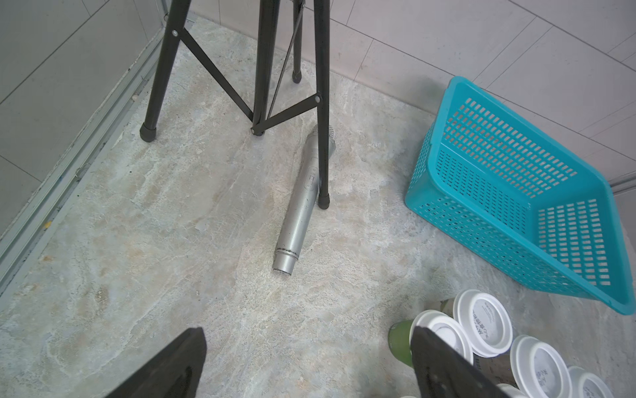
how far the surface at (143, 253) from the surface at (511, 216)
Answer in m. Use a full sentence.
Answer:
The Euclidean distance from the surface at (143, 253) to the surface at (511, 216) measures 0.631 m.
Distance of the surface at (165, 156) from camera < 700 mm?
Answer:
Yes
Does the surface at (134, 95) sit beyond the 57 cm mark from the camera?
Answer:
No
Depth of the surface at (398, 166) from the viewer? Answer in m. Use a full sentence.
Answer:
Looking through the camera, the surface at (398, 166) is about 0.424 m away.
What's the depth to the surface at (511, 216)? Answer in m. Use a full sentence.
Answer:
From the lens, the surface at (511, 216) is about 0.448 m away.
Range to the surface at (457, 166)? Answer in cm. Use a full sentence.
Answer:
From the lens, the surface at (457, 166) is about 46.0 cm away.
